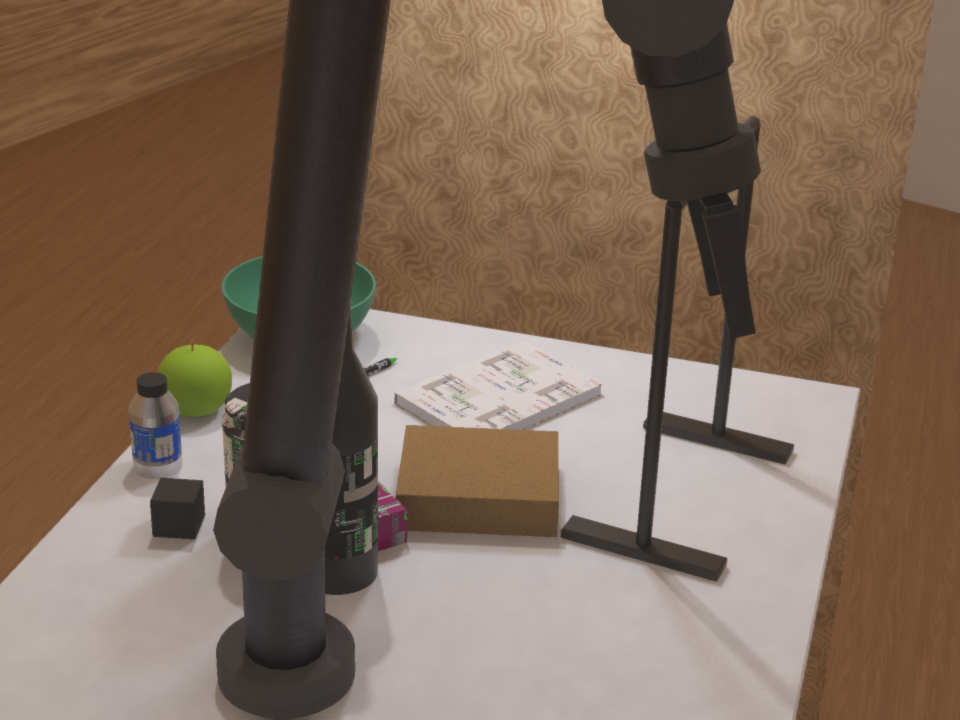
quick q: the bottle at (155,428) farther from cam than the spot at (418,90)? Nope.
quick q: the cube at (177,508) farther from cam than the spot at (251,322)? Nope.
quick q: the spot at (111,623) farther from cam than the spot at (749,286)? Nope.
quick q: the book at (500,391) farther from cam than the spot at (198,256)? Nope.
